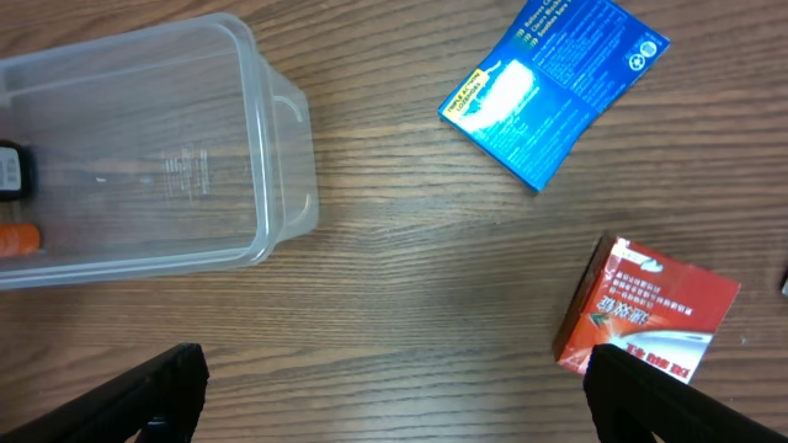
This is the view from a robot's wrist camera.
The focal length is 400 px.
end-effector offset to the blue packet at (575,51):
10.7 cm to the right / 6.5 cm up / 18.1 cm forward
the red box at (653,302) L/R of the fingertips:
right
the red box forward separation from the jaw tips along the gripper's axis:
11.6 cm
